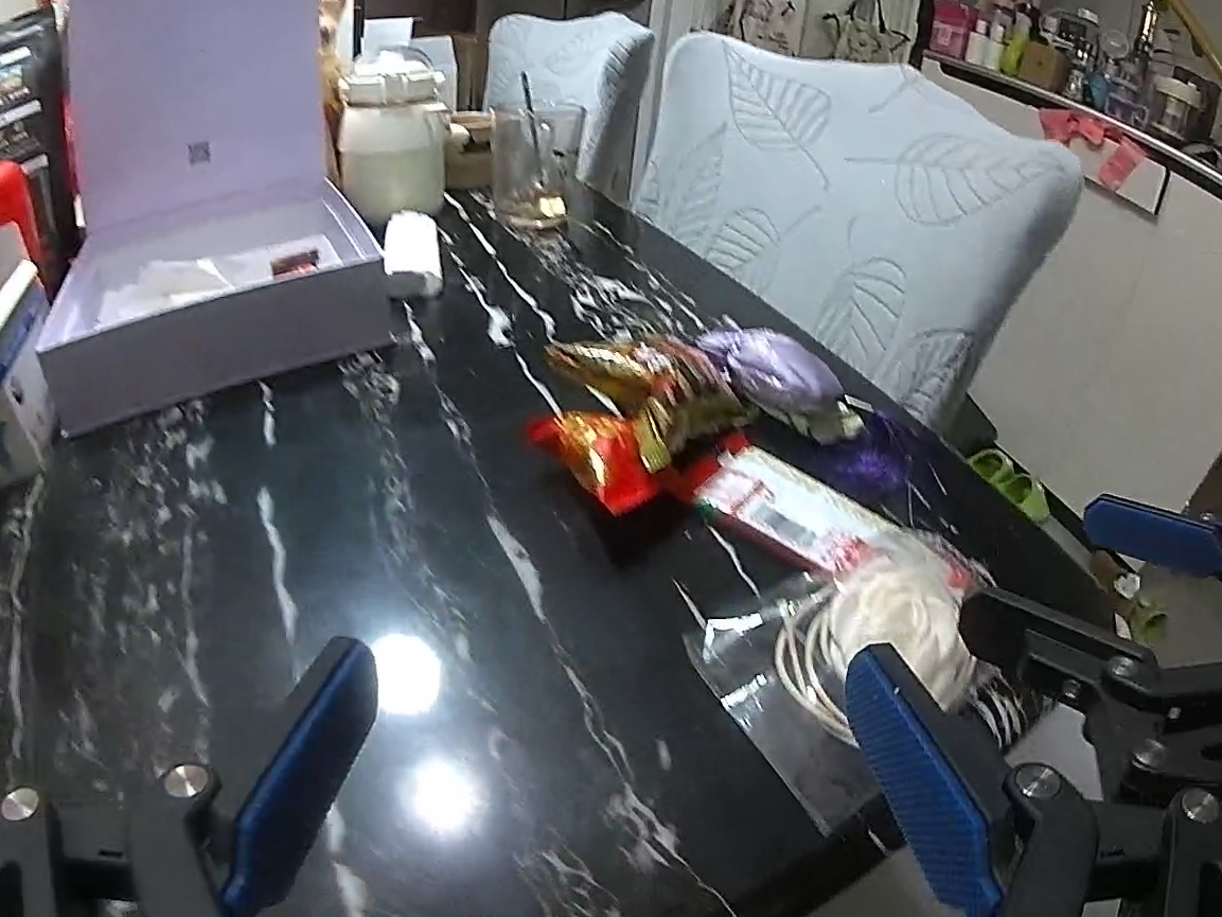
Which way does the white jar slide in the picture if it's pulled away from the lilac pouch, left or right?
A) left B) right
A
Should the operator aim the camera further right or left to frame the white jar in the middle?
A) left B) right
A
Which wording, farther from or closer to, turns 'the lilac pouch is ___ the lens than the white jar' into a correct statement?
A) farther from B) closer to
B
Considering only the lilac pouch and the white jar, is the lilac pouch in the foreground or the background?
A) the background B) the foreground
B
